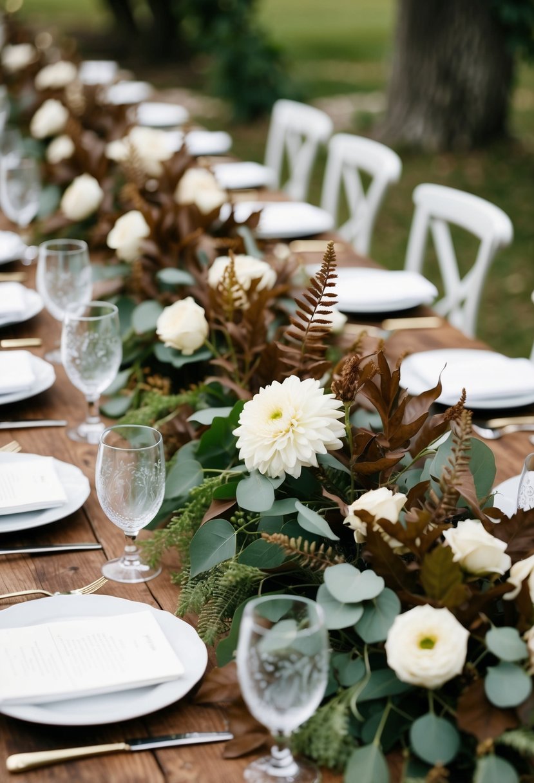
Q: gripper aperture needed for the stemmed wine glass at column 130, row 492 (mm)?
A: 76 millimetres.
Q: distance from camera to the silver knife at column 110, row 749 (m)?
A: 1.54 metres.
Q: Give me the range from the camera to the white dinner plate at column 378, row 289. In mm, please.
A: 2848 millimetres.
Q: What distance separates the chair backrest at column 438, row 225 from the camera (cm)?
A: 343 centimetres.
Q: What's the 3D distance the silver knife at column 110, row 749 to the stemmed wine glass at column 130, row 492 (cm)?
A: 33 centimetres.
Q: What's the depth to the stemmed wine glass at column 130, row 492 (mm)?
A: 1774 millimetres.
